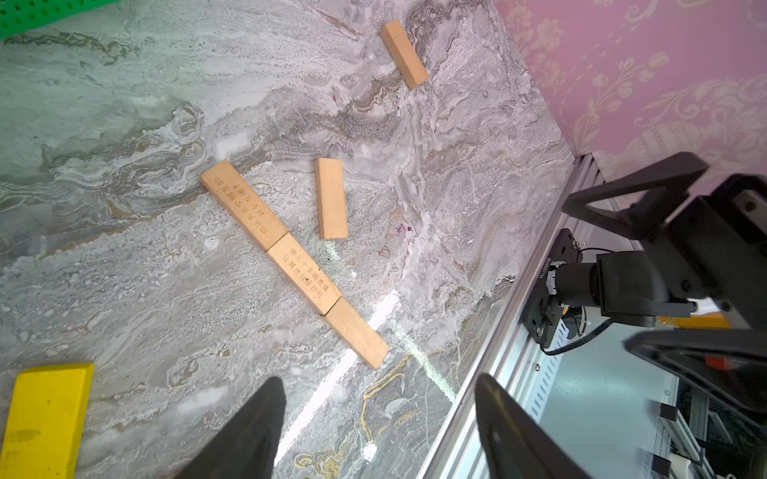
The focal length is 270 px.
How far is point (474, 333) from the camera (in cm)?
35.7
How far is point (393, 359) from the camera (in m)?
0.294
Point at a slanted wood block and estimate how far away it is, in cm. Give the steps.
Pixel: (233, 192)
Edges: (232, 214), (255, 193)
Apparent span = √((255 - 232)² + (214 - 193)²) = 31 px
True span ≈ 2.5 cm
Depth = focal length · true span / apparent span = 270 · 2.5 / 31 = 21.8 cm
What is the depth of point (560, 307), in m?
0.436
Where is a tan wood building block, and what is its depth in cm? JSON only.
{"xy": [392, 32], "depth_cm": 32.6}
